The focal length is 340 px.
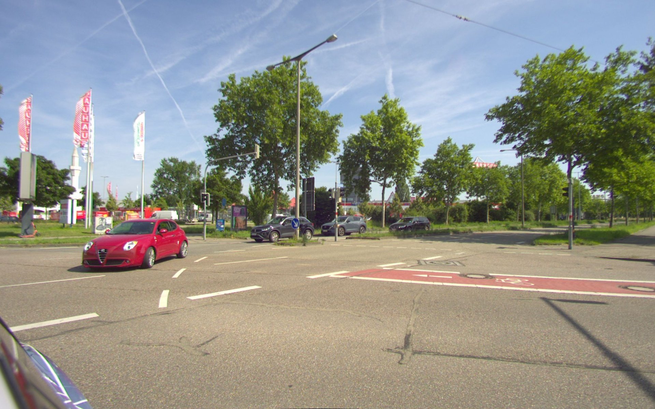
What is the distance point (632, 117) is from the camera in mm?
18569

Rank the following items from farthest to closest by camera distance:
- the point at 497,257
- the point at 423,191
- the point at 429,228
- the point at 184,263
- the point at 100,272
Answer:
the point at 423,191
the point at 429,228
the point at 497,257
the point at 184,263
the point at 100,272

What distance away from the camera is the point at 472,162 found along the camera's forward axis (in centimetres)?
4681

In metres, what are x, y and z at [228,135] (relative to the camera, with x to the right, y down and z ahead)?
(-7.81, -5.46, 28.26)

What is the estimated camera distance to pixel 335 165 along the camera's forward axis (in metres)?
41.3

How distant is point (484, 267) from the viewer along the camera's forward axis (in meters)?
10.2

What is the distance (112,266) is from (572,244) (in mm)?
22017

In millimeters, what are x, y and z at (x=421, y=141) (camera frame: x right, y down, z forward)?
(10261, -6197, 35215)

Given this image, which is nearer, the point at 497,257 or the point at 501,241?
the point at 497,257

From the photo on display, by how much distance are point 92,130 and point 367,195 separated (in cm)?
2974

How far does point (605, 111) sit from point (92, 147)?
41086 millimetres

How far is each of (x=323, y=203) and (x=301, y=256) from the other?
2796 cm

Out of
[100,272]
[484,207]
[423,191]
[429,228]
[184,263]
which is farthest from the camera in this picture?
[484,207]

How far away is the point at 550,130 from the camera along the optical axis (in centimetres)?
2007

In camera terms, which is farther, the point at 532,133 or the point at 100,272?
the point at 532,133

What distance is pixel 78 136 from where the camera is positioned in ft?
94.1

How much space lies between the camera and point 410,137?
35.9 m

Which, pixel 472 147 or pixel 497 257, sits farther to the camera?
pixel 472 147

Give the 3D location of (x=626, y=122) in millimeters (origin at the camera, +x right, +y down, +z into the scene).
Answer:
(17114, -4412, 19138)

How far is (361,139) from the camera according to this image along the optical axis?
35.5 m

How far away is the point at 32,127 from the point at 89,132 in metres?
6.31

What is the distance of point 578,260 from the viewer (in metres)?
12.3

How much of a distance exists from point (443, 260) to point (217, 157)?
19499mm
